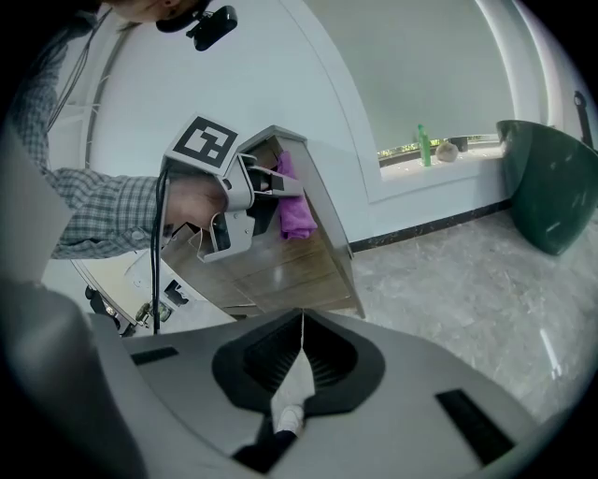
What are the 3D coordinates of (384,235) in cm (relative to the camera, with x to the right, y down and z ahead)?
(55.8, -3.0, 85.5)

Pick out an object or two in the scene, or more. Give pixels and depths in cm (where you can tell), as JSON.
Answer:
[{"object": "wooden cabinet", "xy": [299, 271], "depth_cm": 42.1}, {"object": "dark green tub", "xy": [551, 187]}, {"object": "cloth", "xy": [297, 210], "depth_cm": 22.7}, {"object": "green bottle", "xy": [422, 145]}]

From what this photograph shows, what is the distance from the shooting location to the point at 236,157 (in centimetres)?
13.9

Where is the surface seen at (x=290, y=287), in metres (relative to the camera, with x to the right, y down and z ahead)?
(-0.034, 0.164, 0.468)

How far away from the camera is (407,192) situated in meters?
0.665

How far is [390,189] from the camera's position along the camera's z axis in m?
0.679

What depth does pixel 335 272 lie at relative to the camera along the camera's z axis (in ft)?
1.368

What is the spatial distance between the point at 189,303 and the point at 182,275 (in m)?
1.246

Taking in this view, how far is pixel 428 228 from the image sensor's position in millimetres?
764

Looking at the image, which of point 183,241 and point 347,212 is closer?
point 183,241

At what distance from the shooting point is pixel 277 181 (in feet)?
0.612

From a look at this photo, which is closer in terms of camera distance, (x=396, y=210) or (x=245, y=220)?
(x=245, y=220)

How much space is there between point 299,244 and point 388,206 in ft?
2.201

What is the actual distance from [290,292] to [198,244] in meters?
0.344

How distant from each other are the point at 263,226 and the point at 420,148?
1050 mm

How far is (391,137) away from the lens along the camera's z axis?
24.80 inches

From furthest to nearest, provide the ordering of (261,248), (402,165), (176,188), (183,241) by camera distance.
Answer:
(402,165), (183,241), (261,248), (176,188)

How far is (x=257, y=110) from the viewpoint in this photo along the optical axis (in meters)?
0.538
